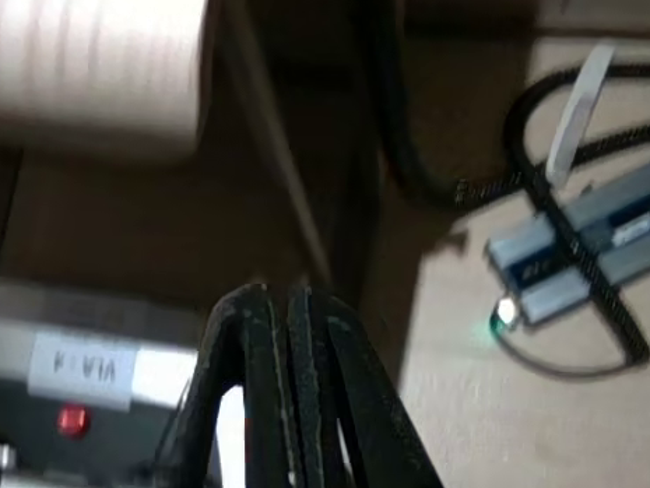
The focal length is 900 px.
- point (618, 196) depth estimate: 1.092 metres
- point (649, 246) → point (371, 221) length: 0.320 metres
- point (415, 284) depth value: 1.141 metres
- distance point (557, 7) to point (499, 125): 0.144 metres
- point (618, 241) range from camera: 1.093 metres
- depth to point (499, 125): 1.165 metres
- point (371, 221) distance from viewpoint: 1.168 metres
